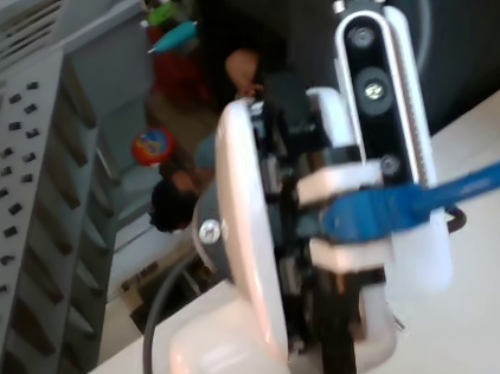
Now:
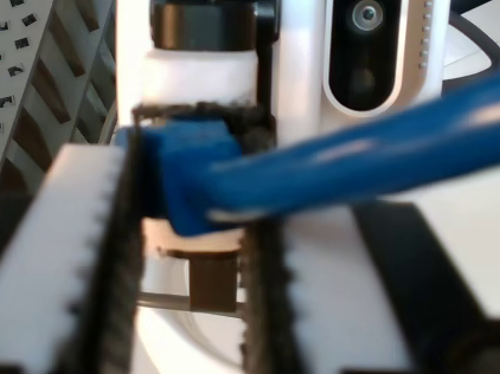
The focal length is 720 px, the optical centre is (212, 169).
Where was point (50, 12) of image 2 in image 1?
[34, 198]
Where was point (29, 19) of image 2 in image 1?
[15, 208]
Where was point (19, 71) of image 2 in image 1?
[11, 259]
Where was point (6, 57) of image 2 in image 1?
out of view
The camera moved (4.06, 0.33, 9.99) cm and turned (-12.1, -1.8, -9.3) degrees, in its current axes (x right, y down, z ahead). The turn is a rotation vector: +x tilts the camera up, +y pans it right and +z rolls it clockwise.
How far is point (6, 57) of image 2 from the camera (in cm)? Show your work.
Same point in image 1: out of view, so can't triangulate
Depth ≈ 308.6 cm
